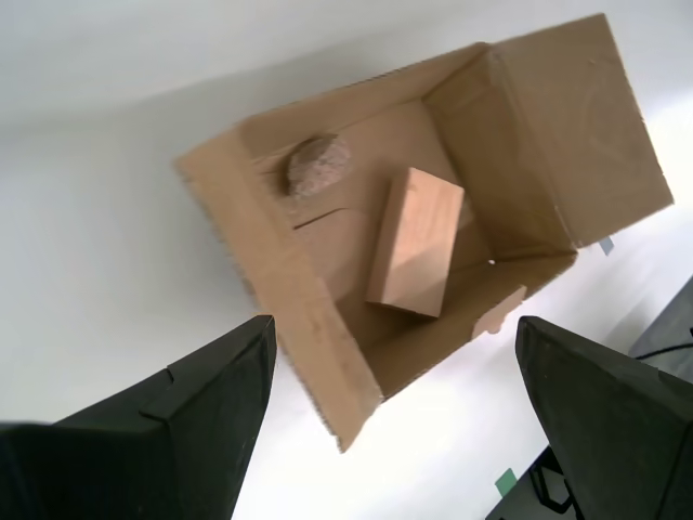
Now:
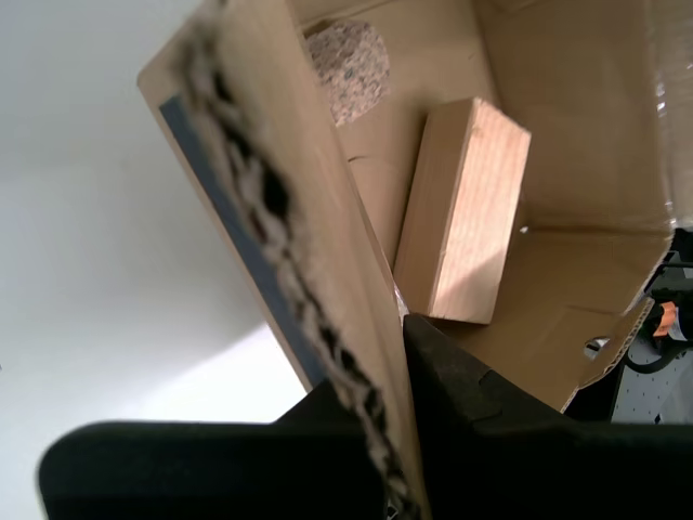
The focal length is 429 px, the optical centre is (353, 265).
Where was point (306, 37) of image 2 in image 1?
[305, 145]
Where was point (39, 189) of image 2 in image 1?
[167, 224]
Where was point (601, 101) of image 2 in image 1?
[509, 162]
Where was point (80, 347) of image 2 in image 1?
[178, 303]
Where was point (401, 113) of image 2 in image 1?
[372, 182]
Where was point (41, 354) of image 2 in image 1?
[160, 303]
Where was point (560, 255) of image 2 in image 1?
[507, 274]
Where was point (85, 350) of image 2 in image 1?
[179, 305]
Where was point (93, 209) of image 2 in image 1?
[189, 234]
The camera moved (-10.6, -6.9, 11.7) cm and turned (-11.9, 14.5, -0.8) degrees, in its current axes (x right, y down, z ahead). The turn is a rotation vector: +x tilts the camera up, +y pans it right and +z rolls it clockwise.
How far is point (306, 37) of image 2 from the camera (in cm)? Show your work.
In image 1: (305, 145)
Lens distortion: small
Corrected for the turn = (305, 145) rotated by (11.9, -14.5, 0.8) degrees = (182, 27)
Parallax in x = 182 − 306 = -124 px
Pixels from centre = 182 − 353 = -171 px
Depth = (focal length × move right − pixels from centre × move ahead) / parallax = (429 × (-10.6) − (-171) × 11.7) / (-124) = (-4547.4 − (-2000.7)) / (-124) = -2546.7 / (-124) = 20.5 cm
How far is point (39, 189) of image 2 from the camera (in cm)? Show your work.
In image 1: (167, 224)
Lens distortion: small
Corrected for the turn = (167, 224) rotated by (11.9, -14.5, 0.8) degrees = (6, 111)
Parallax in y = 111 − 189 = -78 px
Pixels from centre = 111 − 265 = -154 px
Depth = (focal length × move down − pixels from centre × move ahead) / parallax = (429 × (-6.9) − (-154) × 11.7) / (-78) = (-2960.1 − (-1801.8)) / (-78) = -1158.3 / (-78) = 14.8 cm
